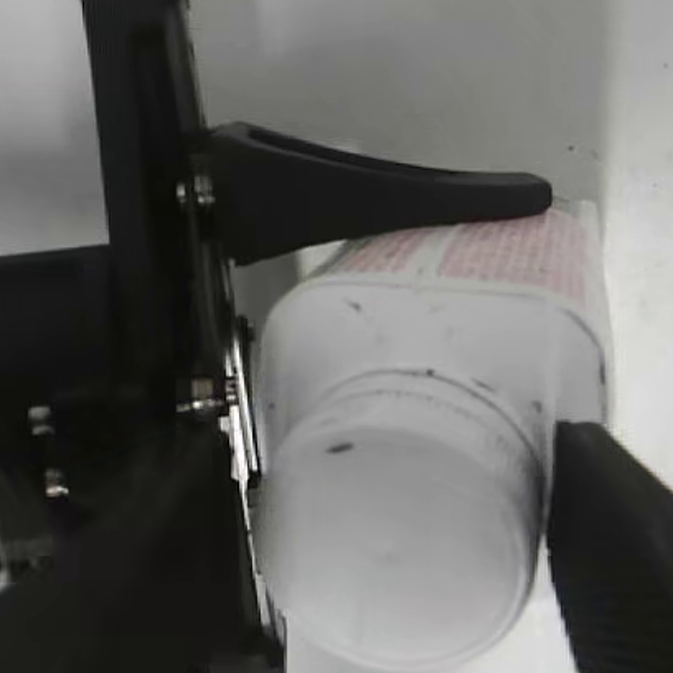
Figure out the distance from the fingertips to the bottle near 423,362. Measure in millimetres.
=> ~20 mm
